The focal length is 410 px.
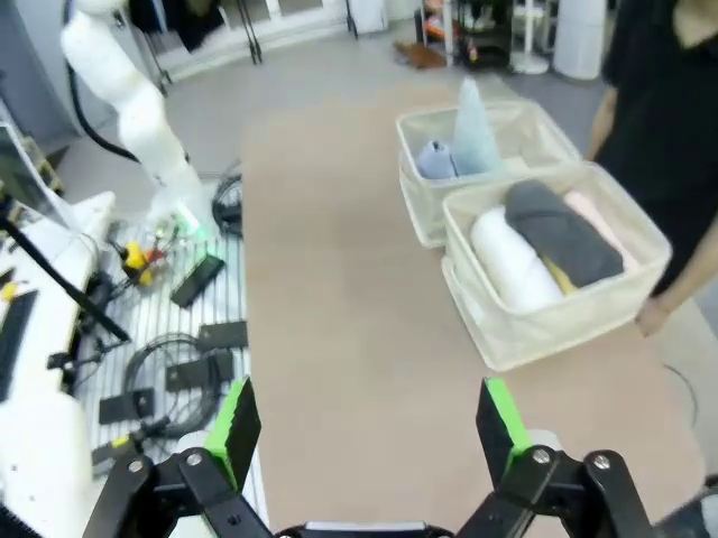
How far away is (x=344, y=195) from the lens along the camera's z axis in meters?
0.81

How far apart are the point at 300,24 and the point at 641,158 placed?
401.8cm

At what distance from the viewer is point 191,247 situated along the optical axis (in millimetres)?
995

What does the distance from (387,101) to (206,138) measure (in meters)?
2.16

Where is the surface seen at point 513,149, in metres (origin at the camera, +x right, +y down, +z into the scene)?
(0.321, -0.270, 0.787)

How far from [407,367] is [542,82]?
303.3 centimetres

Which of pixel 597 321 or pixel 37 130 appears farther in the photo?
pixel 37 130

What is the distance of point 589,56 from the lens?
2493 millimetres

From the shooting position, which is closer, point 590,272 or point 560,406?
point 590,272

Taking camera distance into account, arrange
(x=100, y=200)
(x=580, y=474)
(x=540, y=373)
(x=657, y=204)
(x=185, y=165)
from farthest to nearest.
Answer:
(x=100, y=200) > (x=185, y=165) > (x=657, y=204) > (x=540, y=373) > (x=580, y=474)

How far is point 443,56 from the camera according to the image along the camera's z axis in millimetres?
3086

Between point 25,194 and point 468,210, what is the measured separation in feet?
3.48

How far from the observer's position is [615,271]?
429mm

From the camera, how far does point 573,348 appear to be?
0.54 m

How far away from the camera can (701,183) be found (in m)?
0.48

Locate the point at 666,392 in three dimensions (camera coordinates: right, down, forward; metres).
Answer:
(0.450, 0.168, 0.462)

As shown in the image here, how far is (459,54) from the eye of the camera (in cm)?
286.9

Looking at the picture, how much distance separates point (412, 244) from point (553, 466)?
2.048 feet

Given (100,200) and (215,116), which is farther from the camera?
(215,116)

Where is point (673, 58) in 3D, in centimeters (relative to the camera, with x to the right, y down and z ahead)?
(49.2, -34.5, 43.3)

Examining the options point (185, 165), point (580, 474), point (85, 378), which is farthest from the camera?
point (185, 165)

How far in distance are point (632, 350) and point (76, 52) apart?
1.13 m

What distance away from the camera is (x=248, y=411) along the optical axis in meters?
0.13
